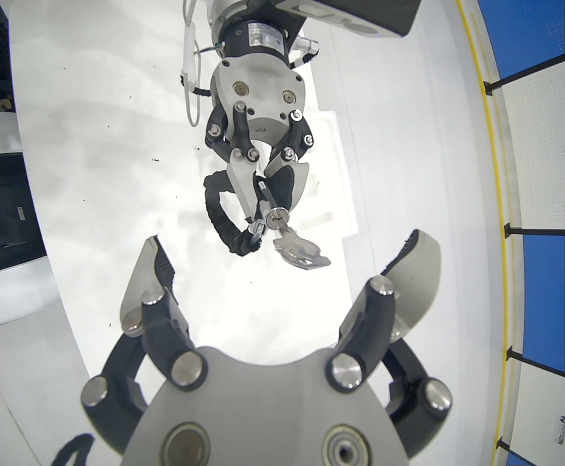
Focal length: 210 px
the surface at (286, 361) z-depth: 20 inches
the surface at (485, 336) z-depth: 77 inches
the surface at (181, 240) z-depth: 17 inches
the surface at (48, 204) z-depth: 14 inches
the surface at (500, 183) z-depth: 76 inches
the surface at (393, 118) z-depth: 55 inches
